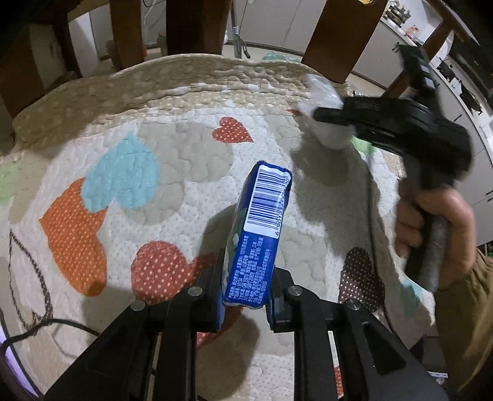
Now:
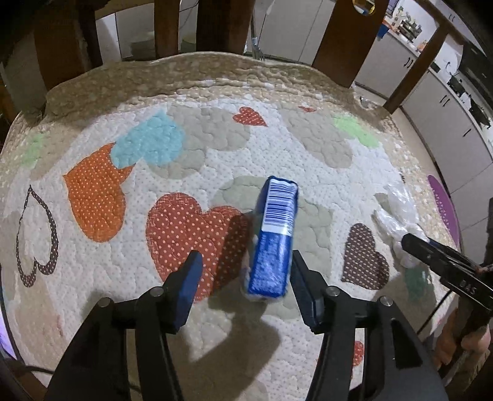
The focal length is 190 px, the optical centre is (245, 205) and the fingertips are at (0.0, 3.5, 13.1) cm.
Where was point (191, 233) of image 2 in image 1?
[179, 285]
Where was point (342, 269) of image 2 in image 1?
[337, 300]
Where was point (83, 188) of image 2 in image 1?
[61, 236]
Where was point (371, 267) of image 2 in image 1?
[366, 291]
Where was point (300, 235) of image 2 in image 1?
[294, 271]
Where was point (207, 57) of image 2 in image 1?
[178, 61]
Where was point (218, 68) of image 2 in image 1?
[192, 73]
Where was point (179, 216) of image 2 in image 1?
[164, 268]
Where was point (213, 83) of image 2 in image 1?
[187, 90]
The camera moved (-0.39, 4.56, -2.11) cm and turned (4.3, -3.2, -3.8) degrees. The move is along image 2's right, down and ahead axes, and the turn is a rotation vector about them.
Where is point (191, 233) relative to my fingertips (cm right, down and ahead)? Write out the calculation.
In image 1: (179, 285)
Lens distortion: too large to triangulate
Depth by eye ≈ 14.9 cm
Right of the camera ≈ -4.4 cm
Down from the camera ≈ 2.3 cm
From the fingertips = (right, down, depth) - fingertips = (-4.4, 2.3, 14.9) - (0.0, 3.5, 13.1) = (-4.4, -1.2, 1.8) cm
If I closed now, would that point be between the fingertips? no
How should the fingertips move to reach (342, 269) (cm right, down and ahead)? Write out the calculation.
In image 1: (337, 300)
Lens distortion: too large to triangulate
Depth by eye ≈ 15.8 cm
Right of the camera ≈ 9.3 cm
Down from the camera ≈ 6.2 cm
From the fingertips = (right, down, depth) - fingertips = (9.3, 6.2, 15.8) - (0.0, 3.5, 13.1) = (9.3, 2.7, 2.7) cm
If I closed now, would that point be between the fingertips? no
